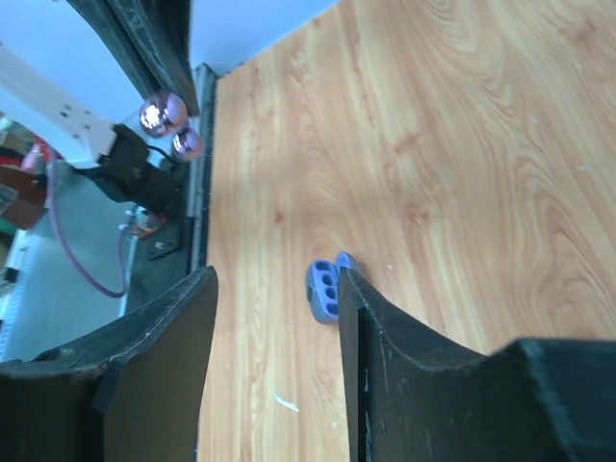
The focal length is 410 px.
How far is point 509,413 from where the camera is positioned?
35 millimetres

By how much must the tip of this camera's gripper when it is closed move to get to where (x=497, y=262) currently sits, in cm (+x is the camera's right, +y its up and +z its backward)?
(16.7, -0.8, -19.5)

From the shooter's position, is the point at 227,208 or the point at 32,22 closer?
the point at 227,208

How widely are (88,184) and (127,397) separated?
891mm

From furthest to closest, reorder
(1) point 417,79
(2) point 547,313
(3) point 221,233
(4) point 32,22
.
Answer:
(4) point 32,22 → (3) point 221,233 → (1) point 417,79 → (2) point 547,313

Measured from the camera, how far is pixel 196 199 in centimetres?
60.9

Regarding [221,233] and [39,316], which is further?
[39,316]

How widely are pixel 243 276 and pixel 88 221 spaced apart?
44.6cm

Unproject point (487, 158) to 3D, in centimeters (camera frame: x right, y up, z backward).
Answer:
(16.5, 6.7, -38.8)

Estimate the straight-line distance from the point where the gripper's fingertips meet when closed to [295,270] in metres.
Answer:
0.303

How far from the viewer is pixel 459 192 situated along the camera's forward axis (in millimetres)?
388

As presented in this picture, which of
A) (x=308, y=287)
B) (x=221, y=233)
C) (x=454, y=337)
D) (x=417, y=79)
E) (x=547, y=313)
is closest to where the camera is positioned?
(x=547, y=313)

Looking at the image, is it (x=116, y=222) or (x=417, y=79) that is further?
(x=116, y=222)

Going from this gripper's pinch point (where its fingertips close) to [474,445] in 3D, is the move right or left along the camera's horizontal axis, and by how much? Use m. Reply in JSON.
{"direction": "right", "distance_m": 0.030}

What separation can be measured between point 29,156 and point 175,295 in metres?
1.098

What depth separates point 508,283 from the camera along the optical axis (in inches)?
13.06

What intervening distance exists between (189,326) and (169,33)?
12.4 centimetres

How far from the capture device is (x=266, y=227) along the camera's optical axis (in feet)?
1.654

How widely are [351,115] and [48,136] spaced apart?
36.1 cm

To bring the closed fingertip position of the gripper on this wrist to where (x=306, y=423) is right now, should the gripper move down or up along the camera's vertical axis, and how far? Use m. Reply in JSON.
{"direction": "down", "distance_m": 0.156}

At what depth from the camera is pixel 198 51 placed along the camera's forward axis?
2.503 feet

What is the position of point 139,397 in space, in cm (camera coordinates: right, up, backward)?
(-3.2, -3.2, -7.7)

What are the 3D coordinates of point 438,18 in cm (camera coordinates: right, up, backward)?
(15.6, 25.5, -50.0)

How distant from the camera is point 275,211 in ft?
1.667

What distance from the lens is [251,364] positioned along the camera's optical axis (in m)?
0.429

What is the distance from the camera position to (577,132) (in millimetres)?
354

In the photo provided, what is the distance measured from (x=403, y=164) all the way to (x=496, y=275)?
0.152 meters
